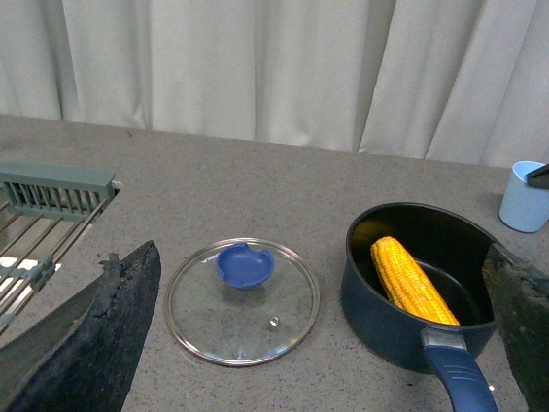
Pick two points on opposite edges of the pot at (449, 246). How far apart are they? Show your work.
Physical size ≈ 17.9 cm
Edge pixels: (418, 204), (419, 371)
Size in the image = √((419 − 418)² + (371 − 204)²) = 167 px
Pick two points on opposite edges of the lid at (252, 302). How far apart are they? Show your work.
Physical size ≈ 16.5 cm
Edge pixels: (166, 302), (319, 302)
Size in the image = 319 − 166 = 153 px
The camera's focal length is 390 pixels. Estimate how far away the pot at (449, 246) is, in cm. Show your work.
Distance = focal length × physical size / size in the image = 390 × 17.9 / 167 = 41.8 cm
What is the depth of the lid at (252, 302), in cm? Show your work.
Distance = focal length × physical size / size in the image = 390 × 16.5 / 153 = 42.1 cm
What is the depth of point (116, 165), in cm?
64.8
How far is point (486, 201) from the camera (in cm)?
62.6
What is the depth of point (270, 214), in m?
0.561
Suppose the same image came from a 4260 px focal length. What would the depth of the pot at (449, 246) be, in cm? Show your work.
Distance = focal length × physical size / size in the image = 4260 × 17.9 / 167 = 456.6 cm
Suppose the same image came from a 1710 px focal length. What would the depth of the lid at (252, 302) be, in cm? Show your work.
Distance = focal length × physical size / size in the image = 1710 × 16.5 / 153 = 184.4 cm
